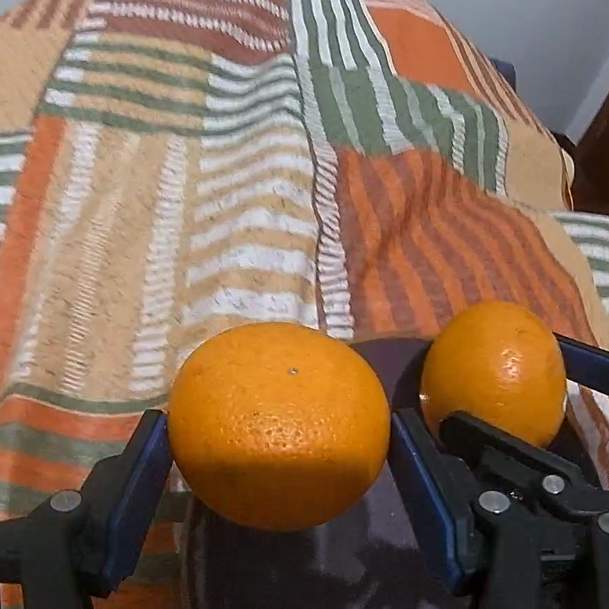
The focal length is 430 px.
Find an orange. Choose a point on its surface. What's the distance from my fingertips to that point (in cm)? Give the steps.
Where the fingertips would meet: at (281, 419), depth ~ 13.1 cm
Orange: at (279, 416), depth ~ 9.6 cm
Forward = object depth - fingertip depth = 9.6 - 13.1 = -3.5 cm
Right of the fingertips ~ -0.1 cm
Down from the fingertips ~ -1.0 cm
Straight-line distance = sqrt(forward**2 + right**2 + down**2) = sqrt((-3.5)**2 + (-0.1)**2 + (-1.0)**2) = 3.6 cm
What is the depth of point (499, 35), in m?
1.18
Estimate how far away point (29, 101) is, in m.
0.23
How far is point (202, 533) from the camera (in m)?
0.13
